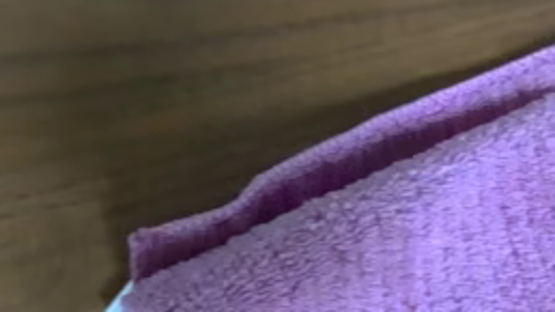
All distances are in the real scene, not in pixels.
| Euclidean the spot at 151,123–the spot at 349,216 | 6.4 cm |
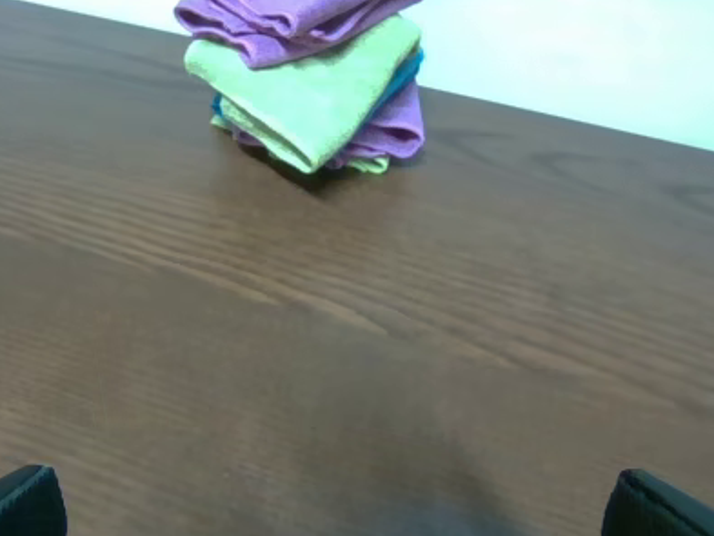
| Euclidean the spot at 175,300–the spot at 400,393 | 13.4 cm |
